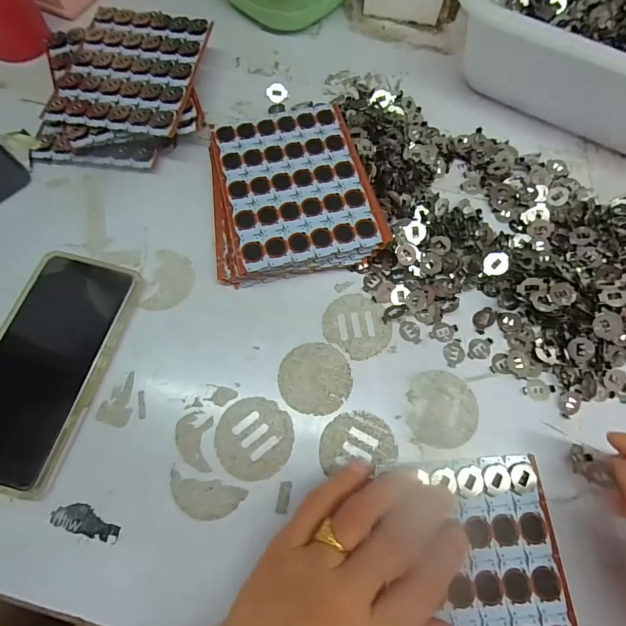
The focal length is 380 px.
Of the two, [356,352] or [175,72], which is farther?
[175,72]

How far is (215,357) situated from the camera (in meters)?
0.29

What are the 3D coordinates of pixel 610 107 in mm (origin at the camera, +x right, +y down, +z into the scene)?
(278, -193, 351)

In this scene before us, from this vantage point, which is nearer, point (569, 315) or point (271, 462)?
point (271, 462)

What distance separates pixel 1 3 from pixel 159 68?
7.11 inches

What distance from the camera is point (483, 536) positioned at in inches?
9.78

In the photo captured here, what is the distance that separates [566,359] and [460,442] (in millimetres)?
107

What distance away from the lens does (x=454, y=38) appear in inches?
16.57

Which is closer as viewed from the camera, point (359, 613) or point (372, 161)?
point (359, 613)

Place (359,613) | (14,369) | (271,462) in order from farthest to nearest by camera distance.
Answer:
(14,369), (271,462), (359,613)

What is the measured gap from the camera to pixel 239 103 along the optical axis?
1.253 ft

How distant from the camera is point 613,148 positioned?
14.51 inches

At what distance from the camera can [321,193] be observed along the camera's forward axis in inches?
12.21

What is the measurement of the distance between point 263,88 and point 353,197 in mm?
183

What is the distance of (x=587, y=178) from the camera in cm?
35.7

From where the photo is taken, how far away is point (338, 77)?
0.40m

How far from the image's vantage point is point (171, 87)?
33.6 centimetres

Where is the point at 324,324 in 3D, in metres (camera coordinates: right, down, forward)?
(0.009, 0.009, 0.298)

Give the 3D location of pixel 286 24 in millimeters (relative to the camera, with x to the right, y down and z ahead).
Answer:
(-31, -331, 424)

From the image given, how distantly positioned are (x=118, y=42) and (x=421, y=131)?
0.994 ft

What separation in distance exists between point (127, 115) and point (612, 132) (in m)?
0.45

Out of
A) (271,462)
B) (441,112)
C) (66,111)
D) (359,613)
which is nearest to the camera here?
(359,613)

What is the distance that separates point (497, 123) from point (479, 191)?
0.299ft
